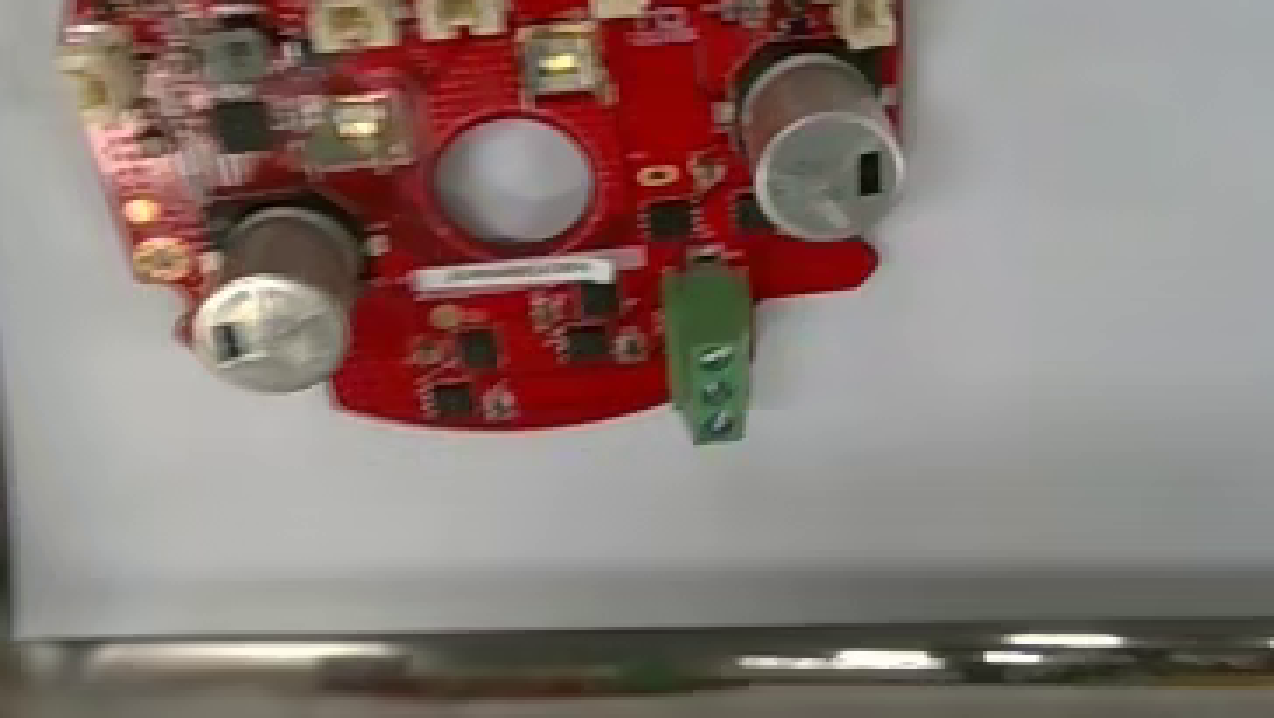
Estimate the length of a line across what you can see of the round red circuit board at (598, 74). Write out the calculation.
Real span ≈ 9.2 cm
Edge pixels: (60, 44), (902, 92)
Span in the image = √((902 − 60)² + (92 − 44)²) = 843 px
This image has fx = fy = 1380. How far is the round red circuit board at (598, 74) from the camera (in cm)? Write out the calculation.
Depth = focal length × real span ÷ span in the image = 1380 × 9.2 ÷ 843 = 15.1 cm
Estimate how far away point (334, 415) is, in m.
0.177
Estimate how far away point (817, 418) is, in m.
0.185
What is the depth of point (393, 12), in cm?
14.4
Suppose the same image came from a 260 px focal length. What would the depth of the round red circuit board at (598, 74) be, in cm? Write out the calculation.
Depth = focal length × real span ÷ span in the image = 260 × 9.2 ÷ 843 = 2.8 cm
